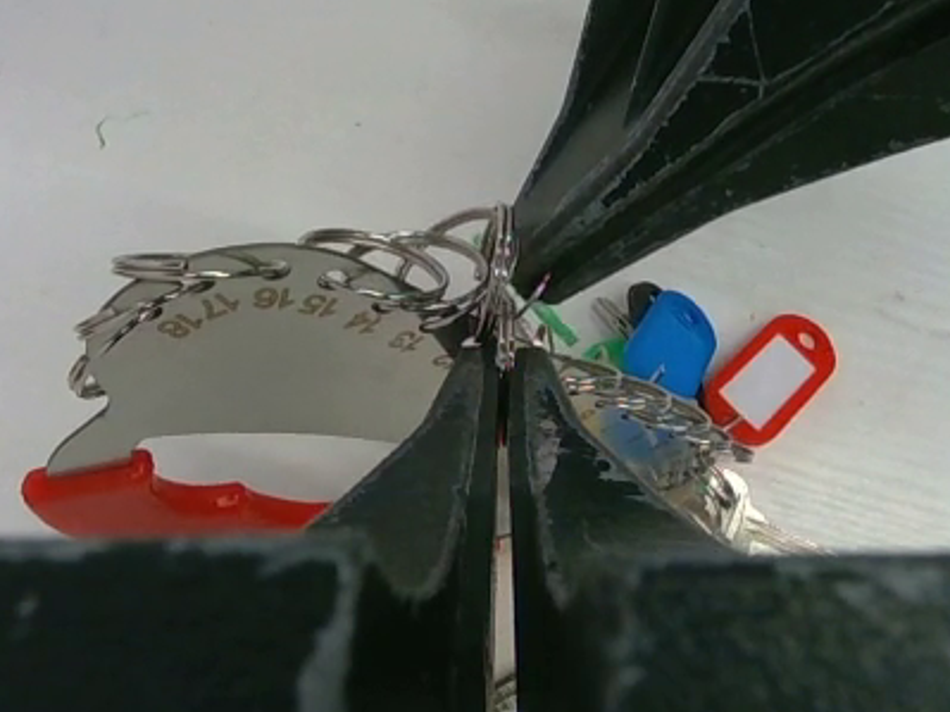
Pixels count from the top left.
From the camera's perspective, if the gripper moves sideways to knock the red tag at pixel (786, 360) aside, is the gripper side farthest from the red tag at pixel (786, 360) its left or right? left
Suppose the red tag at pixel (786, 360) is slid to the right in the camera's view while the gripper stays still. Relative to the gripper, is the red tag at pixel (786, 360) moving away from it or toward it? away from it
